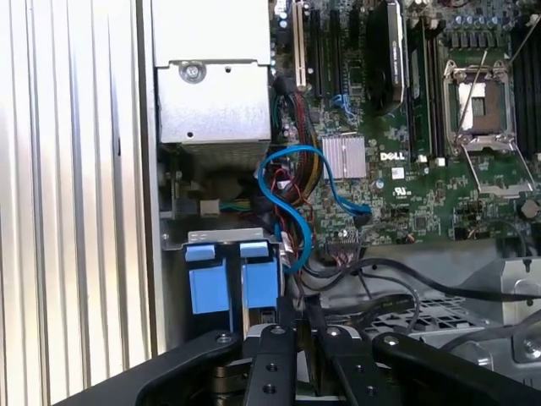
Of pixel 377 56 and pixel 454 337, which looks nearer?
pixel 454 337

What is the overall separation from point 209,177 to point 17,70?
22.1 cm

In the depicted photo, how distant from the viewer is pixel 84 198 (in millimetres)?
333

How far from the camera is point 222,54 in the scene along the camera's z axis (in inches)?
7.39

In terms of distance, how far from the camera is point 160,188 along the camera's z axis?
0.626 ft

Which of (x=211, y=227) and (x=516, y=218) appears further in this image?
(x=516, y=218)

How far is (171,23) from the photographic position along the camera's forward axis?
184mm

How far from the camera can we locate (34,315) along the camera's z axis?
1.066 ft

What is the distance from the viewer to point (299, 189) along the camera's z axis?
0.281 meters

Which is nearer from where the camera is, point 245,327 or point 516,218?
point 245,327

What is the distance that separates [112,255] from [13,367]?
0.464 feet

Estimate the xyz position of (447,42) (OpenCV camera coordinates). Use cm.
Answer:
(19.1, -17.7, 35.5)

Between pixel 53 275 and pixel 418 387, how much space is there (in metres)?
0.350

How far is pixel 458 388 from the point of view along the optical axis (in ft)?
0.255

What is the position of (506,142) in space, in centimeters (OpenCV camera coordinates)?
(25.6, -7.0, 35.8)

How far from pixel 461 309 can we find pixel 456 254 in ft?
0.249

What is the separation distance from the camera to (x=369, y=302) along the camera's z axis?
35.1 centimetres

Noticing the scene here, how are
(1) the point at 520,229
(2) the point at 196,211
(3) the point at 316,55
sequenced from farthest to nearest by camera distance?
(1) the point at 520,229 → (3) the point at 316,55 → (2) the point at 196,211

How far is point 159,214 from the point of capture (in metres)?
0.187

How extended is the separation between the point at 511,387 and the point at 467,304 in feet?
0.909

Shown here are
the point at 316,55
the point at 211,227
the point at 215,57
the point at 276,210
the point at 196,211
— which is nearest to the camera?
the point at 215,57

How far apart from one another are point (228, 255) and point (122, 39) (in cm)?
27.6

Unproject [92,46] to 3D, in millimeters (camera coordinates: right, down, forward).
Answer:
(-181, -165, 339)
